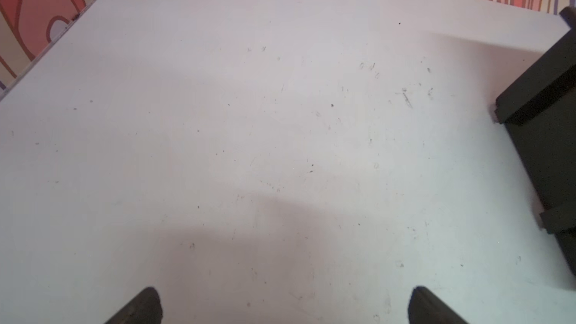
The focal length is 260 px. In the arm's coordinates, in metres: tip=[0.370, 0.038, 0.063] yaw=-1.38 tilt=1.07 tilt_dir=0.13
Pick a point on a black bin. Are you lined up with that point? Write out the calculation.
Black bin: pixel (573, 108)
Where the gripper would land if lowered vertically: (270, 318)
Offset right in the image ≈ 0.202 m
Offset up in the image ≈ 0.113 m
Image right, in the arm's axes = (cos(yaw), sin(yaw)) = (cos(-1.38), sin(-1.38)) = (0.190, -0.982)
Image up, in the arm's axes = (-sin(yaw), cos(yaw)) = (0.982, 0.190)
Move = offset right · image right + offset up · image up = 0.202 · (0.190, -0.982) + 0.113 · (0.982, 0.190) = (0.149, -0.177) m
New position = tip + move = (0.370, 0.038) + (0.149, -0.177) = (0.519, -0.139) m
Length of the move = √(0.149² + (-0.177)²) = 0.231 m
Lined up (within 0.02 m)? 0.231 ≥ 0.02, so no
